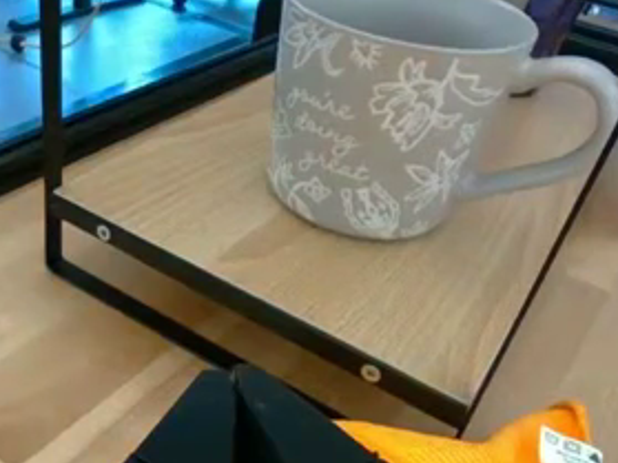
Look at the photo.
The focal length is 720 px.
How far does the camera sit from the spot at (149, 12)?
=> 132.0in.
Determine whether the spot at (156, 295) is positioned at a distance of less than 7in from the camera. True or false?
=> False.
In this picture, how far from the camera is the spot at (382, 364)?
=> 10.9in.
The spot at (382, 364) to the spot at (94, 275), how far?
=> 6.0in.
